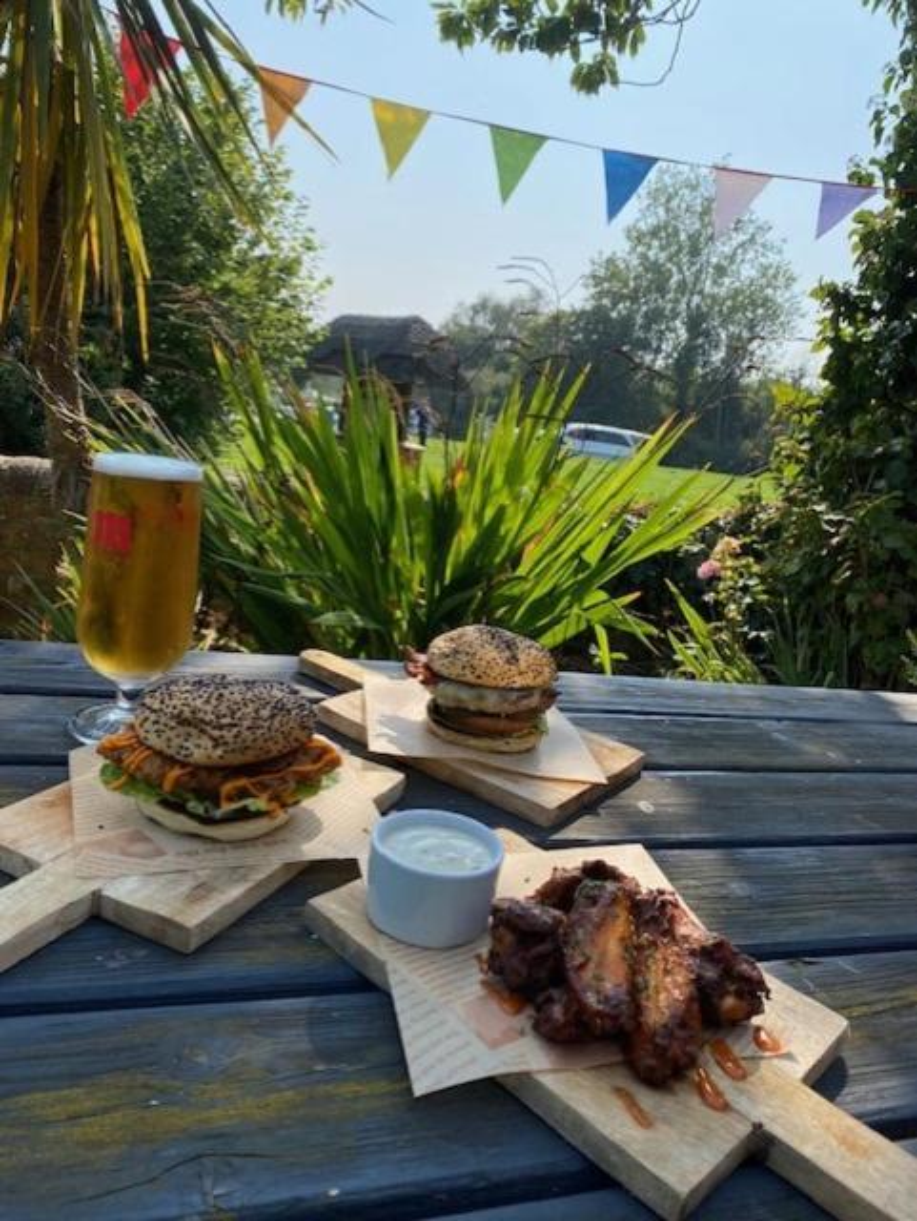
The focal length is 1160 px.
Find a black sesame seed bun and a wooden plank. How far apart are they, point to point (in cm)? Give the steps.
Black sesame seed bun: pixel (224, 720), depth ≈ 69.9 cm
Wooden plank: pixel (464, 771), depth ≈ 84.0 cm
Offset across the image ≈ 15.4 cm
Depth offset = 84.0 − 69.9 = 14.1 cm
Distance = √(offset across the image² + depth offset²) = √(15.4² + 14.1²) = 20.9 cm
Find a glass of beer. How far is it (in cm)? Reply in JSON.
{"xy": [138, 577], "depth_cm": 79.6}
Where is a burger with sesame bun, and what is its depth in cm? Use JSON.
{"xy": [220, 756], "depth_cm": 68.5}
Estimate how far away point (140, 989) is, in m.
0.578
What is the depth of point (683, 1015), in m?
0.557
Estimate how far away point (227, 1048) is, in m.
0.548
